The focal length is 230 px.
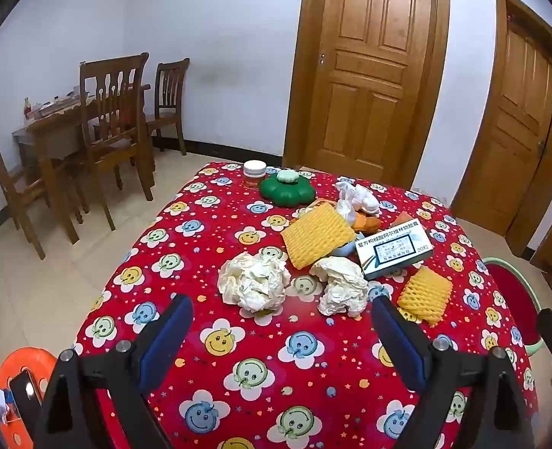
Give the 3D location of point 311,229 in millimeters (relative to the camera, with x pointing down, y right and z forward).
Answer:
(6, 42, 274)

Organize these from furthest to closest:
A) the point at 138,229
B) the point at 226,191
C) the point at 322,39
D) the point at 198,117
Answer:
1. the point at 198,117
2. the point at 322,39
3. the point at 138,229
4. the point at 226,191

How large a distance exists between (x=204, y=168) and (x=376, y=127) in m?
1.499

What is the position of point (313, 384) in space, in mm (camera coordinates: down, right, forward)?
(131, 30, 158)

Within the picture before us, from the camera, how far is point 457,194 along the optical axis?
130.2 cm

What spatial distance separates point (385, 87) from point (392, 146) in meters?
0.454

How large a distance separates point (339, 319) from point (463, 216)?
6.641ft

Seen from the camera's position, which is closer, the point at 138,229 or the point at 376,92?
the point at 138,229

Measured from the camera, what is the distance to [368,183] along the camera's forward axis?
1.568 feet

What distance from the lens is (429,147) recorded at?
1.243 meters

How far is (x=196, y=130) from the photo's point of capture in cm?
191.8

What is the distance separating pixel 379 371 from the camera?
164 millimetres

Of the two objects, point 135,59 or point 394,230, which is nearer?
point 394,230

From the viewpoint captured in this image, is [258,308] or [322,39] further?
[322,39]

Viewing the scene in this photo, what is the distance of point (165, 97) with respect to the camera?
174.1 cm

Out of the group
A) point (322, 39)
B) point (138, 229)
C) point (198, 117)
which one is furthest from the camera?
point (198, 117)

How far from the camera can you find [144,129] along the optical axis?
1.254 m

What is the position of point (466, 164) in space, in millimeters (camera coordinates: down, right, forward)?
(-426, 1293, 1166)

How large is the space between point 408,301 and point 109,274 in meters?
1.159

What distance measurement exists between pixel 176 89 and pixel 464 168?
7.713ft

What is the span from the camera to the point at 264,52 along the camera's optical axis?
4.393 feet

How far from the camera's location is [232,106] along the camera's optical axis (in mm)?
1670

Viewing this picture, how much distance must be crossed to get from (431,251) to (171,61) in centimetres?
233.8
